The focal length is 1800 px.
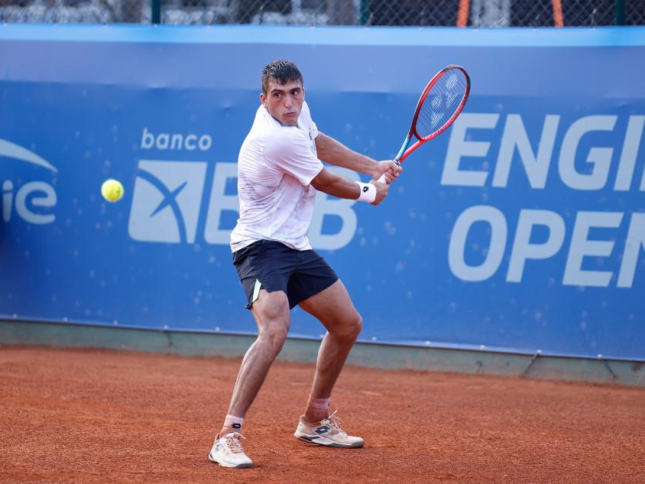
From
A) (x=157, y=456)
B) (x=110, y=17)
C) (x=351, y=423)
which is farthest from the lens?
(x=110, y=17)

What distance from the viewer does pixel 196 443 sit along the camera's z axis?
8.97 metres

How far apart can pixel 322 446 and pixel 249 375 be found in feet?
3.41

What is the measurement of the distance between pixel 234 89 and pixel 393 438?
5368 millimetres

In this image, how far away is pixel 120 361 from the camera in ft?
45.8

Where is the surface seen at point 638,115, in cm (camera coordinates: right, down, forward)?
(221, -88, 1262)

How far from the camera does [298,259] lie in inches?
344

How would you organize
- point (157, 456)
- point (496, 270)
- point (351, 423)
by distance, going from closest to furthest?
1. point (157, 456)
2. point (351, 423)
3. point (496, 270)

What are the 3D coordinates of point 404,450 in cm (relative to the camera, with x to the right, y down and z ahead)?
(41, 103, 890)

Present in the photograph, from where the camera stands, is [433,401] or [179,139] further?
[179,139]

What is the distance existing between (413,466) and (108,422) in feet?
7.39

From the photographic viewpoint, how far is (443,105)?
10.6 meters

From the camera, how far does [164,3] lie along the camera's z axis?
15660 millimetres

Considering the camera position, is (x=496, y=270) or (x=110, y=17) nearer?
(x=496, y=270)

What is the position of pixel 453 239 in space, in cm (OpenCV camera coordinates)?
(97, -2, 1328)

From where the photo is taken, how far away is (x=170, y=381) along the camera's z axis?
41.1ft

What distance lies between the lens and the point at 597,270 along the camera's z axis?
41.4 ft

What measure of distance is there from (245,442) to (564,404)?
10.2 ft

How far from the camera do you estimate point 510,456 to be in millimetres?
8706

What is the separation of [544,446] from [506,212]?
4048 millimetres

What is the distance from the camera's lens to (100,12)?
17259mm

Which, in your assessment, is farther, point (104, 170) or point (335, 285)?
point (104, 170)

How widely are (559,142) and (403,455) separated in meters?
4.67
